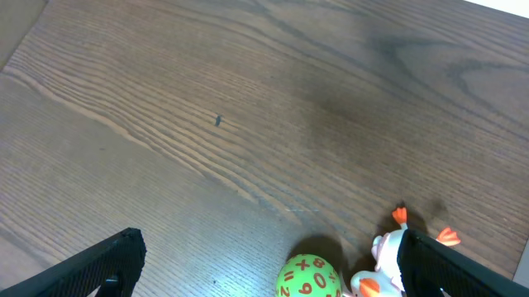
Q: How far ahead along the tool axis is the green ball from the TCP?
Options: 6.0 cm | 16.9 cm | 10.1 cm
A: 10.1 cm
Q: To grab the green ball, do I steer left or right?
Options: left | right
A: right
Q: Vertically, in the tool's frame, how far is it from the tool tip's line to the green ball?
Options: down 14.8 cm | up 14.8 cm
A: down 14.8 cm
